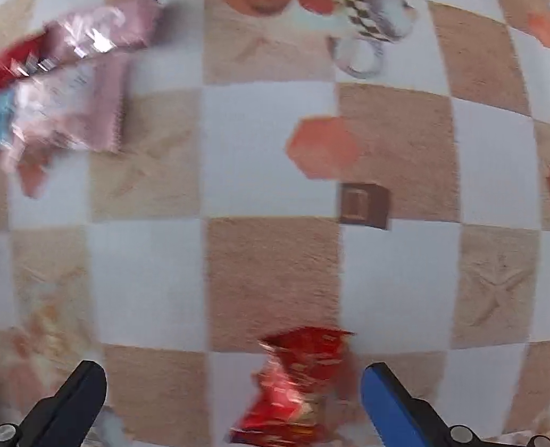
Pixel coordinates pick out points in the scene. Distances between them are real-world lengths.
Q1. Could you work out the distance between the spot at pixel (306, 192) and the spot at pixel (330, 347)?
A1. 7.0 cm

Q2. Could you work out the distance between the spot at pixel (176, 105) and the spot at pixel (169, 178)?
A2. 3.5 cm

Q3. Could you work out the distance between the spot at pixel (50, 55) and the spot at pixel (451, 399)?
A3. 29.5 cm

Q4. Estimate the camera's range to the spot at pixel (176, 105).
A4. 14.1 cm

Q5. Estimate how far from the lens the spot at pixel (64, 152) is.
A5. 14.2 cm

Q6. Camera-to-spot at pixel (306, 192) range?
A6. 14.1 cm

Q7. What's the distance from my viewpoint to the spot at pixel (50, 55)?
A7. 13.8 cm

